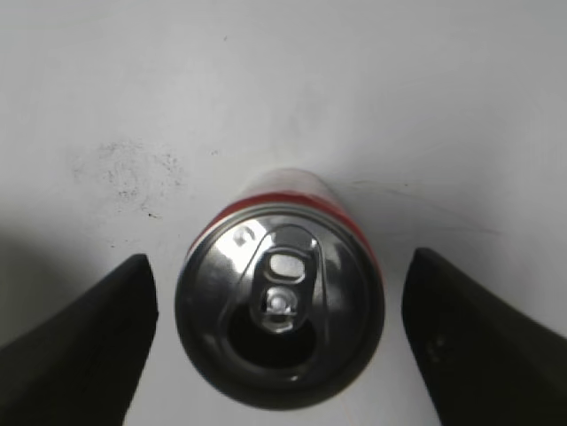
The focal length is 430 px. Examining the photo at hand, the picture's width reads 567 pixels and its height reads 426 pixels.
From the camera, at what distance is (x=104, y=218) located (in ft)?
0.80

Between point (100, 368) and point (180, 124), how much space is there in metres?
0.17

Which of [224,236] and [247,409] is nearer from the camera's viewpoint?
[224,236]

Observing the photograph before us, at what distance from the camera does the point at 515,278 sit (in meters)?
0.24

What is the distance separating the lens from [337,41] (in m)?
0.23

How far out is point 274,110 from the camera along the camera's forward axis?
0.24 metres

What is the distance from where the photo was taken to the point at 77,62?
0.23 meters

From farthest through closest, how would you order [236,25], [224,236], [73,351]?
1. [236,25]
2. [224,236]
3. [73,351]

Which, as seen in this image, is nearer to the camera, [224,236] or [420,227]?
[224,236]

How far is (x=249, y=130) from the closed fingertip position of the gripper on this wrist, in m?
0.13

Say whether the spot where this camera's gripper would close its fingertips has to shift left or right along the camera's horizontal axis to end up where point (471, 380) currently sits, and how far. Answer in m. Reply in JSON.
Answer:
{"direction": "right", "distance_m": 0.037}

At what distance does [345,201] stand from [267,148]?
0.05 m

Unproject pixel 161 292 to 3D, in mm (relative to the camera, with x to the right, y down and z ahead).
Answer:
(-70, 54, 247)

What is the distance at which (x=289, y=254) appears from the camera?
0.10 meters

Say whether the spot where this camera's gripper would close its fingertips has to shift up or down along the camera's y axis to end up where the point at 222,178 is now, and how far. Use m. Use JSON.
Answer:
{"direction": "up", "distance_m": 0.035}

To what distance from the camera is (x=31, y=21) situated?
234 millimetres

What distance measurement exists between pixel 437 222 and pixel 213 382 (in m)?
0.17

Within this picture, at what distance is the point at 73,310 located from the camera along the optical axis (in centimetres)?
8.9

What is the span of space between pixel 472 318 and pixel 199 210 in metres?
0.18

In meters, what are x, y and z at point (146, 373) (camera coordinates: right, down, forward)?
(-0.080, 0.101, 0.253)

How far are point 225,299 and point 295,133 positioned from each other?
146mm

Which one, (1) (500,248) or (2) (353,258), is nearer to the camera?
(2) (353,258)

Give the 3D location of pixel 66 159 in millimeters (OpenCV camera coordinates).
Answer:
(-121, -21, 241)

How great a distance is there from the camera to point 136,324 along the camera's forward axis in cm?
10.7

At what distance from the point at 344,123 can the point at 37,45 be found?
170mm

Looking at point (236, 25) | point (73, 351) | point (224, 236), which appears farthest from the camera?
point (236, 25)

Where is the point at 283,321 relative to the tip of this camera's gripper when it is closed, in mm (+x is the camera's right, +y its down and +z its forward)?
(1, 4, -17)
